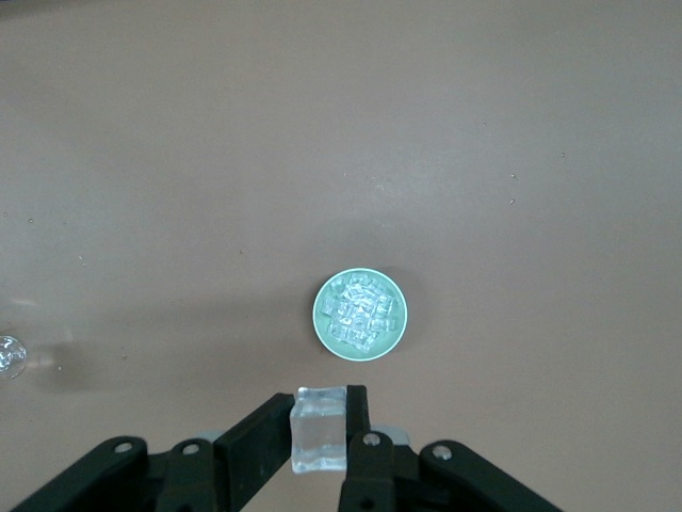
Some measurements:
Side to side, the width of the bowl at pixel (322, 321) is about 136 mm.
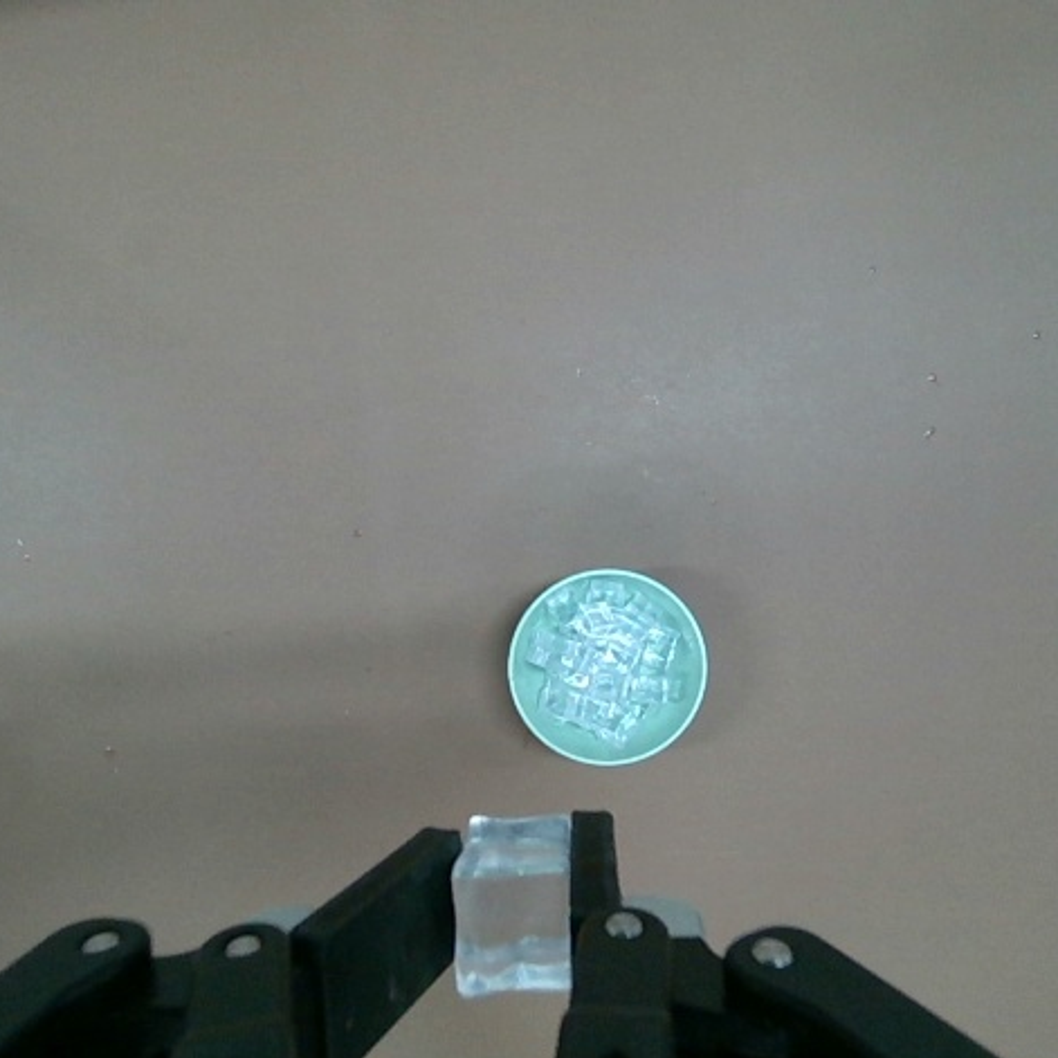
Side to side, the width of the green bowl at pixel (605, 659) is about 135 mm.
